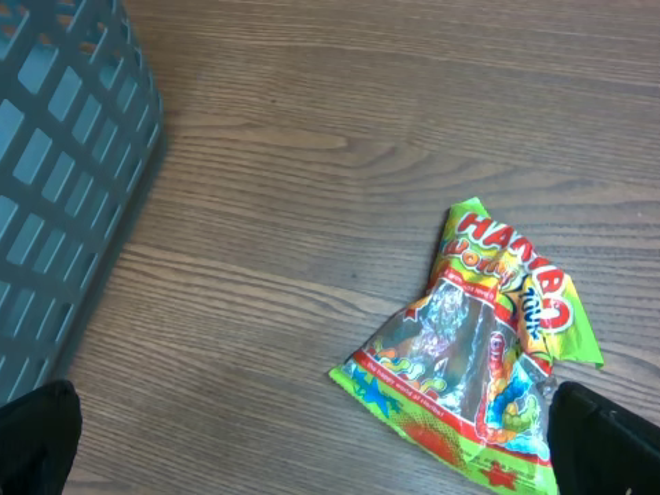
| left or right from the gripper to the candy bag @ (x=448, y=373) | right |
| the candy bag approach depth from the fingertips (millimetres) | 135 |
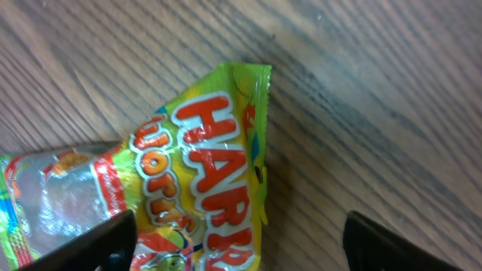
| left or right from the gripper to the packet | left |
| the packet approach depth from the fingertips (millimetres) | 8 |
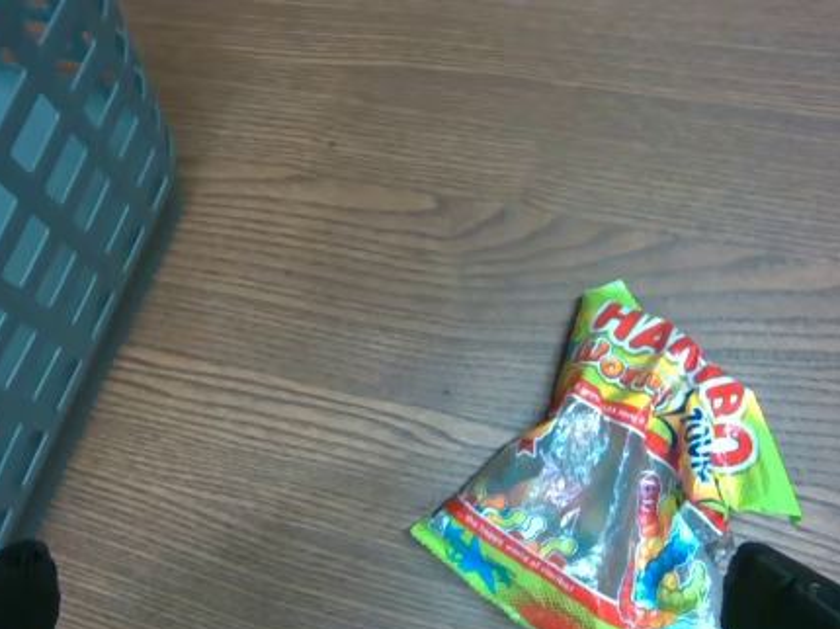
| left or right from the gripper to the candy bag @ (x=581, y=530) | right |
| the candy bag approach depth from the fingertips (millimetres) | 135 |
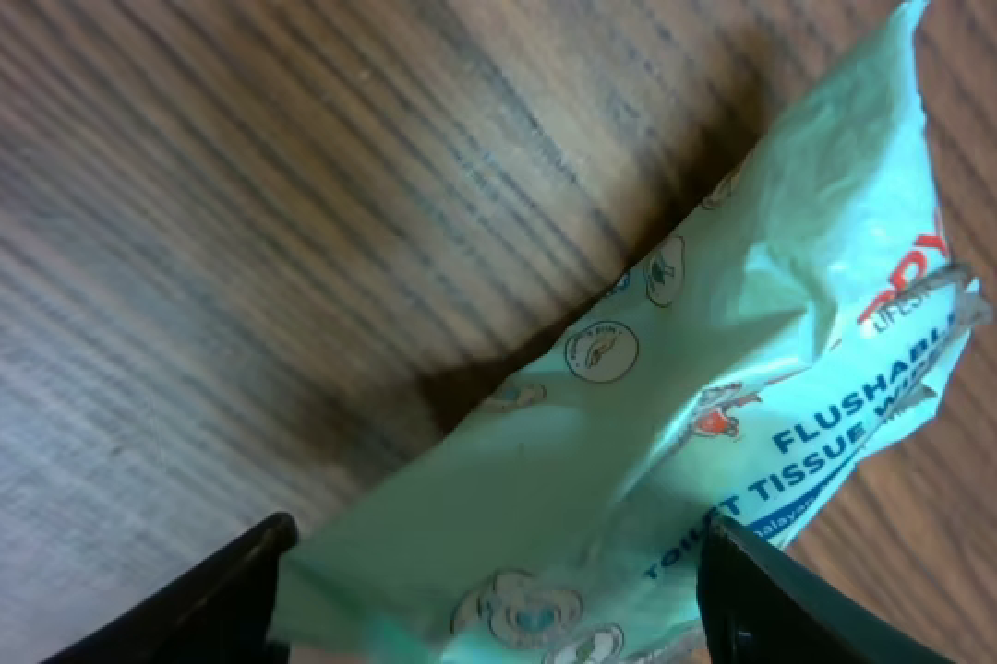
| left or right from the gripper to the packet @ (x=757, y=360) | right |
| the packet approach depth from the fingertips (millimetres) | 8 |
